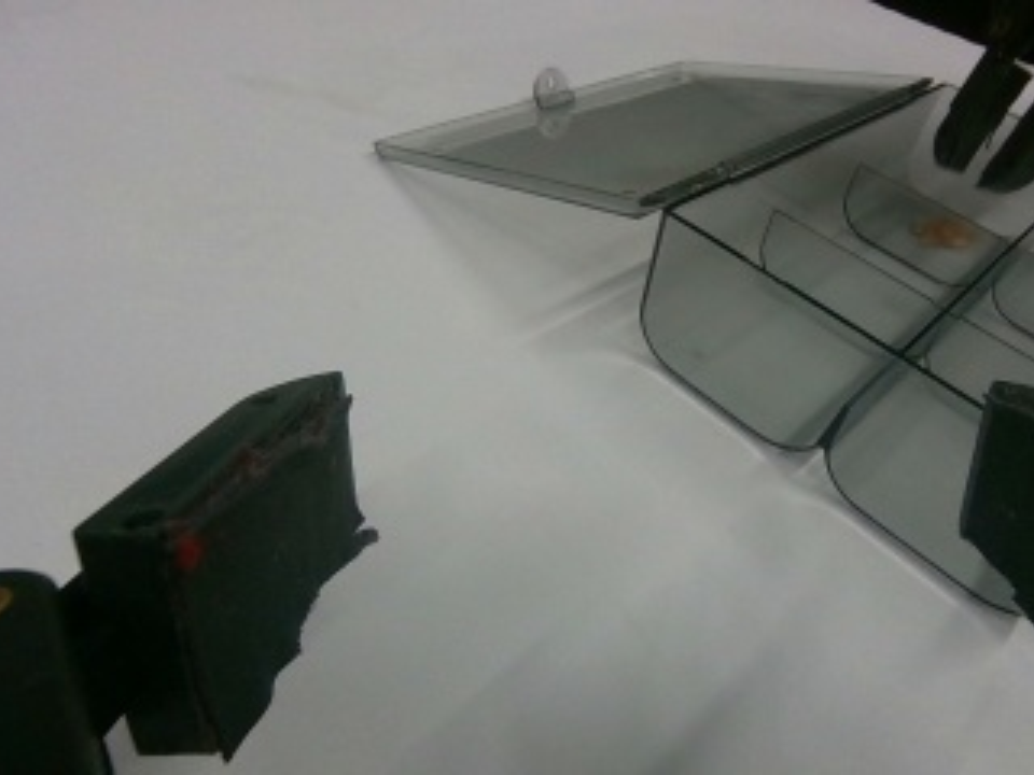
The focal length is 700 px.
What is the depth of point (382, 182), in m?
0.241
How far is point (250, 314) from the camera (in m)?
0.186
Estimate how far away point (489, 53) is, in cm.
33.4
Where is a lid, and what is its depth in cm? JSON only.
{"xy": [615, 146], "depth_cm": 28.1}
